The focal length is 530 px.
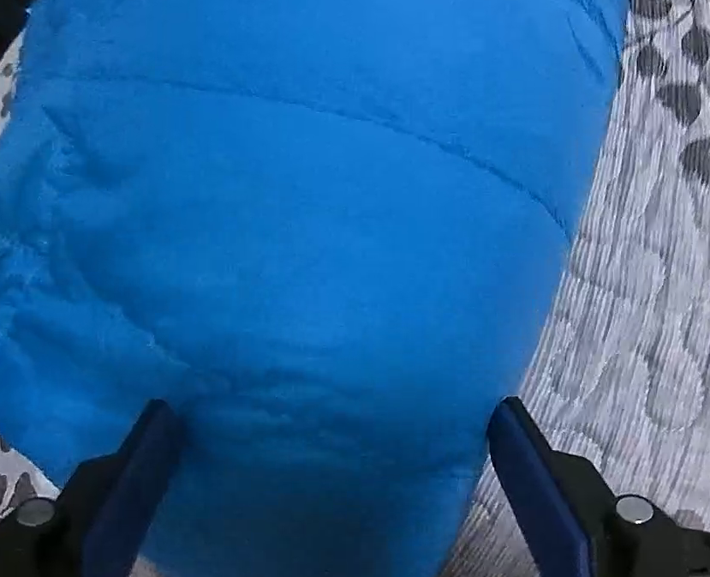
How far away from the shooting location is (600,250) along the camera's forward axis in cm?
15.8

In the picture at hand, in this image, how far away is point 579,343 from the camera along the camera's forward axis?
152mm

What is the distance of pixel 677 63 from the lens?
0.543ft

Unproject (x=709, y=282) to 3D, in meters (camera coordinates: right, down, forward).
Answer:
(0.112, -0.001, 0.138)

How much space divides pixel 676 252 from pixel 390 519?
0.391 feet

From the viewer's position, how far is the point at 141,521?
3.53 inches

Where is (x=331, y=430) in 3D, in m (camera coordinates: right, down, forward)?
(-0.005, 0.031, 0.110)

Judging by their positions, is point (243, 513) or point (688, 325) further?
point (688, 325)

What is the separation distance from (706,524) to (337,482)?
0.356ft

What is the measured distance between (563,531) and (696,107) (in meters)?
0.163

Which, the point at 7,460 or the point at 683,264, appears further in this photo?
the point at 7,460

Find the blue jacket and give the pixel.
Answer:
[333, 161]

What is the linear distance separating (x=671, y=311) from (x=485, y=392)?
0.071m

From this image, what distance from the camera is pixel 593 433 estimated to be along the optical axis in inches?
5.54

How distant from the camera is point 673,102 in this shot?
0.163 m

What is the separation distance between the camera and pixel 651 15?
17.7 cm

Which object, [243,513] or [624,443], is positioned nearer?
[243,513]

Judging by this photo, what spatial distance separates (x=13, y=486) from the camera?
23.8cm
